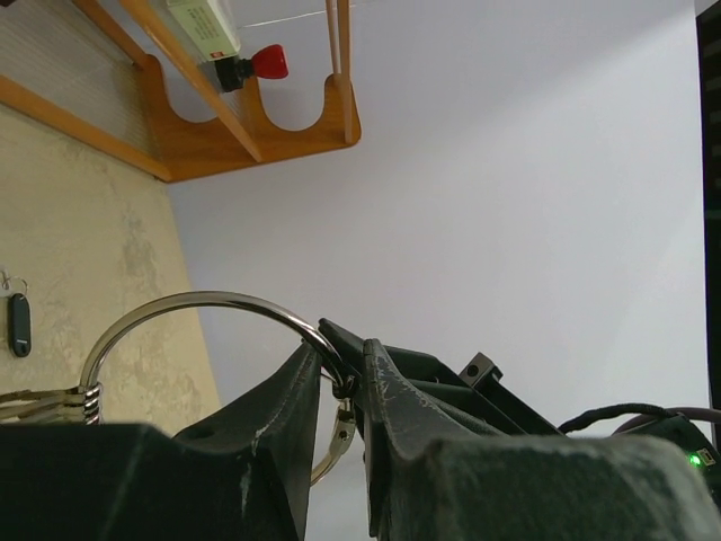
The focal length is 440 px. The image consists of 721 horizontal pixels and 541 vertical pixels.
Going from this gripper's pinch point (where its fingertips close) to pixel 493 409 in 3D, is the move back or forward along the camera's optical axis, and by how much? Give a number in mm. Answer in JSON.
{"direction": "forward", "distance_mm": 42}

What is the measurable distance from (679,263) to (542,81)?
41.9 cm

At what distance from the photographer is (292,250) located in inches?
28.61

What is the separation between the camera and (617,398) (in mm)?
816

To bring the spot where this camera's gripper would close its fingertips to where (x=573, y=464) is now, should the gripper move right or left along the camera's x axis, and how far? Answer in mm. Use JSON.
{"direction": "right", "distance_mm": 24}

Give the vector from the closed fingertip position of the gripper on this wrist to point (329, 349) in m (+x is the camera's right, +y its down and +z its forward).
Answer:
(-0.004, 0.001, 0.002)

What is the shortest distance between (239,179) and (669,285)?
793mm

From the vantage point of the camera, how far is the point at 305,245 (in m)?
0.728

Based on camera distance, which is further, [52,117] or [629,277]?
[629,277]

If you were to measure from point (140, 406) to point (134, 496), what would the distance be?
513mm

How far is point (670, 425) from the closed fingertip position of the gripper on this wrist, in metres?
0.184

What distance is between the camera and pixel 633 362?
0.812 meters

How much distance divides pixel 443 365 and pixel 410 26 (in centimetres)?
67.0

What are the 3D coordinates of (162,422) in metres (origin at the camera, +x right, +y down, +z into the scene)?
(-0.240, 0.174, 0.513)

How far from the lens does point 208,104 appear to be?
0.422m

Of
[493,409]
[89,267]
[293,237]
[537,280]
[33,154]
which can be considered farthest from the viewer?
[537,280]

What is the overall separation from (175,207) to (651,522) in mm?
754

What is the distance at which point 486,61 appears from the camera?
726 millimetres

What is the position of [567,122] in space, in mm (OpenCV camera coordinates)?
(347, -262, 750)

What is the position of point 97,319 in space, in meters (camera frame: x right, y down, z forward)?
(-0.264, 0.045, 0.427)

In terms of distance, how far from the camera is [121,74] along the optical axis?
0.590 meters

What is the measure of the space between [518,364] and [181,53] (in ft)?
2.297

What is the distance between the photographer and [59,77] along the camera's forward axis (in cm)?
44.5

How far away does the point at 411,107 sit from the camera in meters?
0.721

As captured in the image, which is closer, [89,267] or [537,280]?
[89,267]

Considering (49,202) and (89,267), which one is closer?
(49,202)

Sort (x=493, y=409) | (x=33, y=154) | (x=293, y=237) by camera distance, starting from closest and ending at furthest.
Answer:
1. (x=493, y=409)
2. (x=33, y=154)
3. (x=293, y=237)
